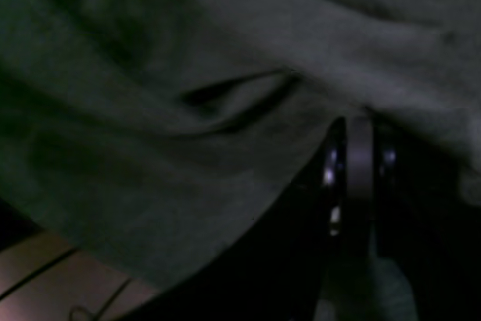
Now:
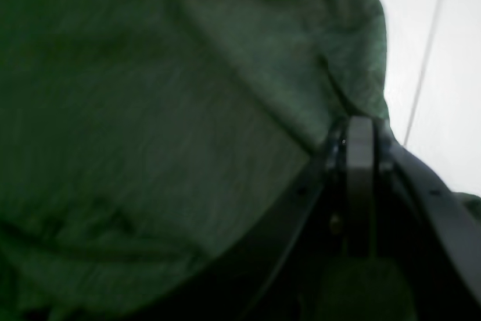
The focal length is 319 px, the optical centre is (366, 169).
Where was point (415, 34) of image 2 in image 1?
out of view
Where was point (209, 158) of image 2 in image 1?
out of view
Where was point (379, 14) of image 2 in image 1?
out of view
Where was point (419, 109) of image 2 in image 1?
out of view
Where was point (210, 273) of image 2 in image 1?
on the gripper
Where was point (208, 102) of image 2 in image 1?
out of view
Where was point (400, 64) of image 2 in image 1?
out of view
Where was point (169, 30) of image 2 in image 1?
out of view
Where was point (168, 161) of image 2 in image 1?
out of view
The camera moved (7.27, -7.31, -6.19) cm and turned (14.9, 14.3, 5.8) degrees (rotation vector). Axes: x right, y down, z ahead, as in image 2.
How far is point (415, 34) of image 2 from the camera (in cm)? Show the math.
Same point in image 1: out of view, so can't triangulate
Estimated depth ~ 17.5 cm
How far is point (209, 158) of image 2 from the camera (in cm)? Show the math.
Same point in image 1: out of view, so can't triangulate
Estimated depth ~ 16.2 cm
